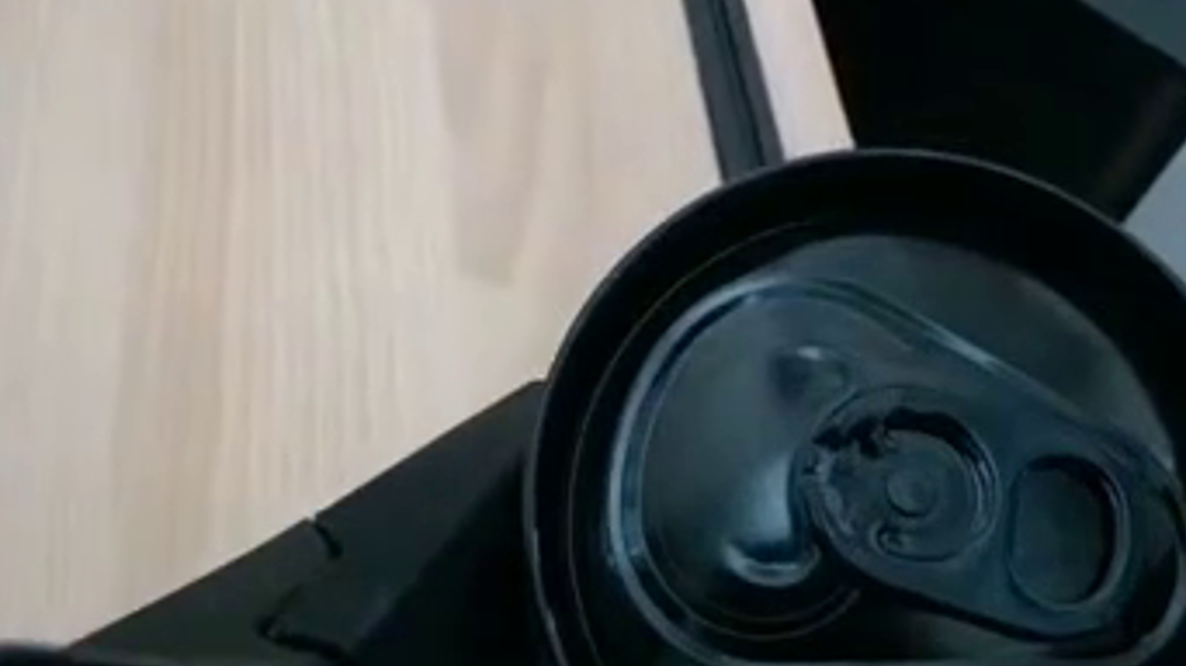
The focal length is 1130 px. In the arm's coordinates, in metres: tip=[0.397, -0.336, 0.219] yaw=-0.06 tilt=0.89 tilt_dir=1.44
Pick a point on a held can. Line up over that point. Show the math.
Held can: pixel (892, 494)
Spot straight below the gripper: (870, 432)
Offset right in the image ≈ -0.005 m
Offset up in the image ≈ -0.016 m
Image right, in the arm's axes = (cos(yaw), sin(yaw)) = (cos(-0.06), sin(-0.06)) = (0.998, -0.060)
Image up, in the arm's axes = (-sin(yaw), cos(yaw)) = (0.060, 0.998)
Move = offset right × image right + offset up × image up = -0.005 × (0.998, -0.060) + (-0.016) × (0.060, 0.998) = (-0.006, -0.016) m
Target = tip + move = (0.397, -0.336) + (-0.006, -0.016) = (0.391, -0.352) m
Distance to move = √((-0.006)² + (-0.016)²) = 0.017 m
Already lined up (within 0.02 m)? 0.017 < 0.02, so yes
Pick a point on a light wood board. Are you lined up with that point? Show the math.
Light wood board: pixel (299, 133)
Spot straight below the gripper: (870, 432)
Offset right in the image ≈ -0.121 m
Offset up in the image ≈ 0.138 m
Image right, in the arm's axes = (cos(yaw), sin(yaw)) = (cos(-0.06), sin(-0.06)) = (0.998, -0.060)
Image up, in the arm's axes = (-sin(yaw), cos(yaw)) = (0.060, 0.998)
Move = offset right × image right + offset up × image up = -0.121 × (0.998, -0.060) + 0.138 × (0.060, 0.998) = (-0.112, 0.145) m
Target = tip + move = (0.397, -0.336) + (-0.112, 0.145) = (0.285, -0.191) m
Distance to move = √((-0.112)² + 0.145²) = 0.183 m
Lined up (within 0.02 m)? 0.183 ≥ 0.02, so no
